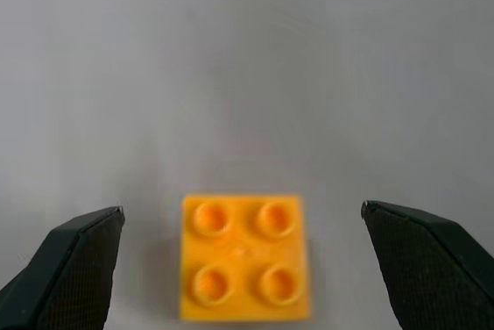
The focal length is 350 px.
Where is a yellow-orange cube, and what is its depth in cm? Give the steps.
Position in the image: (243, 252)
Endpoints: (181, 258), (306, 258)
Apparent size = 306 − 181 = 125 px
True size ≈ 3.5 cm
Distance = focal length × true size / apparent size = 350 × 3.5 / 125 = 9.8 cm
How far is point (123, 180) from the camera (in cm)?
12.8
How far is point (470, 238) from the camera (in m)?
0.069
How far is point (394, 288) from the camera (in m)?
0.084
